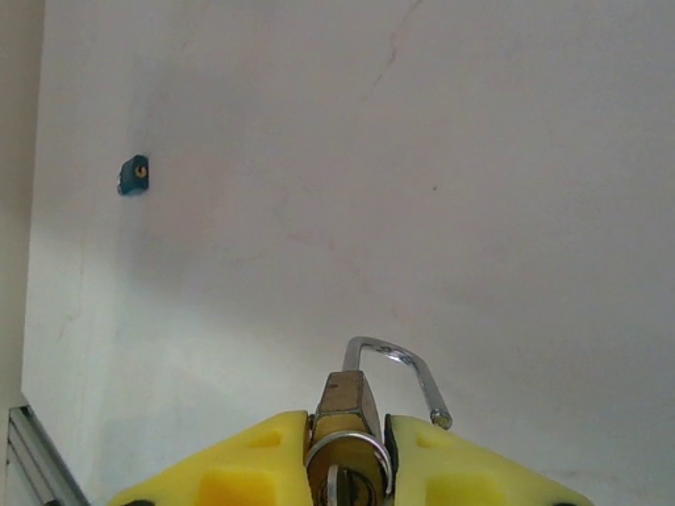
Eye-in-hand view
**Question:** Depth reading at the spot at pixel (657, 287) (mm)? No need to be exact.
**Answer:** 130 mm

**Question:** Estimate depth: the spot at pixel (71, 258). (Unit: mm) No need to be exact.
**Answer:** 494 mm

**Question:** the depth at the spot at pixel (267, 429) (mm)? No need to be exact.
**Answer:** 84 mm

